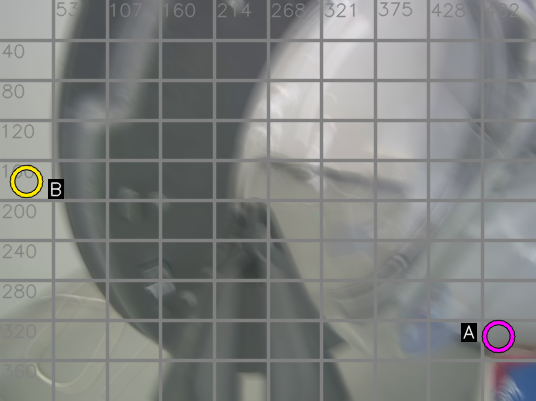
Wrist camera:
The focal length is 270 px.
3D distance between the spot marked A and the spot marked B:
102.7 cm.
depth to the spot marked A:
51.8 cm.
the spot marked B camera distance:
58.6 cm.
